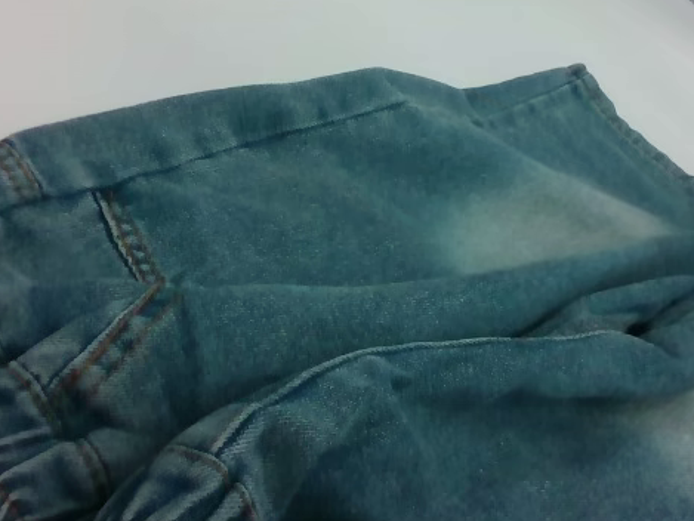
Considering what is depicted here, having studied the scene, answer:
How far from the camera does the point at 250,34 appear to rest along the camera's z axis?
45.0 cm

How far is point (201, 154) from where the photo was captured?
0.343 metres

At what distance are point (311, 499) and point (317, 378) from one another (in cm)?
3.4

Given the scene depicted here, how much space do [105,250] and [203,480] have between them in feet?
0.312

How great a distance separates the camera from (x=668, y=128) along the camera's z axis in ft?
1.990

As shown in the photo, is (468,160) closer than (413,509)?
No

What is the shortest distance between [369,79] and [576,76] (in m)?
0.206

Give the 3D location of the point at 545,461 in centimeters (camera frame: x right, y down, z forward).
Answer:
(6.8, 6.9, 31.2)

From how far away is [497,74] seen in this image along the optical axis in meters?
0.547

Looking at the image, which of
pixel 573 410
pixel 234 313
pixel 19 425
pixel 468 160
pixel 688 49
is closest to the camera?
pixel 19 425

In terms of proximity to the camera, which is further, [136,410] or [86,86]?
[86,86]

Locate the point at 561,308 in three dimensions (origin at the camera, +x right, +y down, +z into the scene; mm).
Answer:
(82, 19, 351)

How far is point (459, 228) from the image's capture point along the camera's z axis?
39.9 cm

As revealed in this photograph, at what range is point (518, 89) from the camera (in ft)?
1.731

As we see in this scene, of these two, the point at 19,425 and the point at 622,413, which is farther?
the point at 622,413

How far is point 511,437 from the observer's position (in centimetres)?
31.1

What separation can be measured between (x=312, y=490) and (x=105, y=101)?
188 mm

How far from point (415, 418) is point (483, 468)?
32 millimetres

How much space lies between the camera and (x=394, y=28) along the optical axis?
527 millimetres

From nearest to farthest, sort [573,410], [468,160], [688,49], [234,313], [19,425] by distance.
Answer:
[19,425] → [234,313] → [573,410] → [468,160] → [688,49]

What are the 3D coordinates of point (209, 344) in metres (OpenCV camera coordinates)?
(-0.039, 0.024, 0.257)

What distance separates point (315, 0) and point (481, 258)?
0.656 ft

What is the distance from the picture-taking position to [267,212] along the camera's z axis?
0.342m
